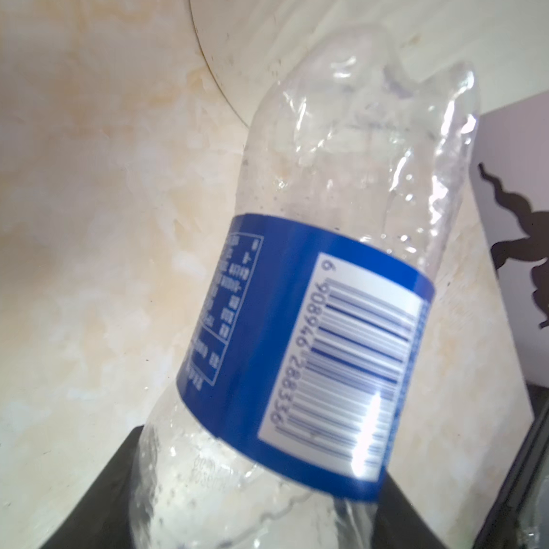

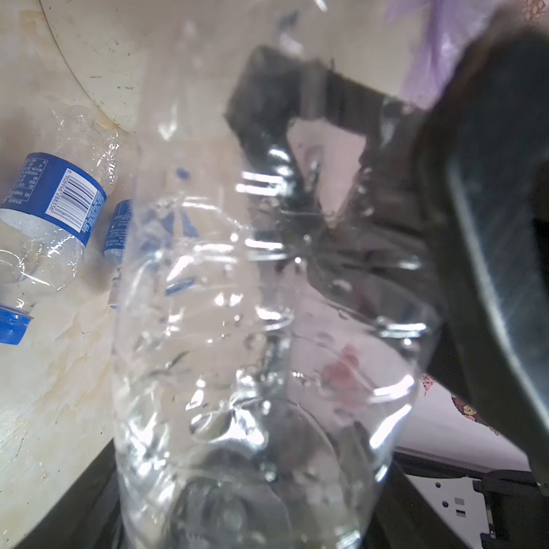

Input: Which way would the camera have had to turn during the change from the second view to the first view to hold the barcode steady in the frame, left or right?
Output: right
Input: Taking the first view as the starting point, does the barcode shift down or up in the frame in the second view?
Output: up
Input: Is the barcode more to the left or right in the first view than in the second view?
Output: right
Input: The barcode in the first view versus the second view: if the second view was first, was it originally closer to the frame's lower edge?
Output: no
